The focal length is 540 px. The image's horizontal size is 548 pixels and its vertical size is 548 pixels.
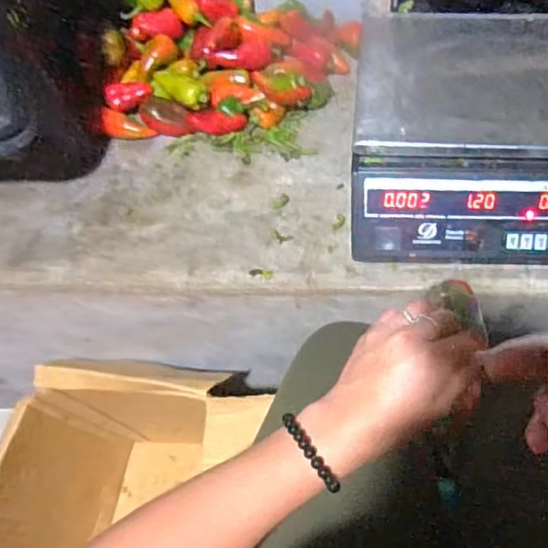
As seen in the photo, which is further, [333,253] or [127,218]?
[127,218]

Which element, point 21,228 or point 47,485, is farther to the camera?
point 47,485

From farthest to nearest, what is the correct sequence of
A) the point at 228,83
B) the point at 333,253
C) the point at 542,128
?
1. the point at 228,83
2. the point at 333,253
3. the point at 542,128

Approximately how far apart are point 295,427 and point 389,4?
0.63 meters

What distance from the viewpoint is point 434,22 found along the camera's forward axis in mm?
652

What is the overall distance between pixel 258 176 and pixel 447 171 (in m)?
0.26

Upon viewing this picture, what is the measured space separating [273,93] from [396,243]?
0.29 meters

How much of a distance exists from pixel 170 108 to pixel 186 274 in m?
0.25

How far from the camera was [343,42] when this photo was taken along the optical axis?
2.648ft

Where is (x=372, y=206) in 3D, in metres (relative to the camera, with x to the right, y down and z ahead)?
(0.113, -0.074, 0.597)

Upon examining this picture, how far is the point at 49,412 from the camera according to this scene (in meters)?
0.83

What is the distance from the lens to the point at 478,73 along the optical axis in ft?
1.96

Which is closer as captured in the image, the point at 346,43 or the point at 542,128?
the point at 542,128

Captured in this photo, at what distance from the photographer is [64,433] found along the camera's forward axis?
861mm

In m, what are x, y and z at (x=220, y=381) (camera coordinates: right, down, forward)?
(-0.062, 0.142, 0.734)

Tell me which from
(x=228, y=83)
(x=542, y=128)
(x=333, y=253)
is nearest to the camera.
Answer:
(x=542, y=128)

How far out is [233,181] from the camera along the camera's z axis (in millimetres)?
737

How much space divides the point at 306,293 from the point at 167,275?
0.529ft

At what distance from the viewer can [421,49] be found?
2.042 ft

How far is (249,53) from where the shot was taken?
2.602 feet

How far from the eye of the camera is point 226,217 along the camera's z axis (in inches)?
27.73

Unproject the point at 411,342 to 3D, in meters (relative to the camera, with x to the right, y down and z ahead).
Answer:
(0.091, 0.045, 0.342)

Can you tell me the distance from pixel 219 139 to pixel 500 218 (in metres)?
0.39
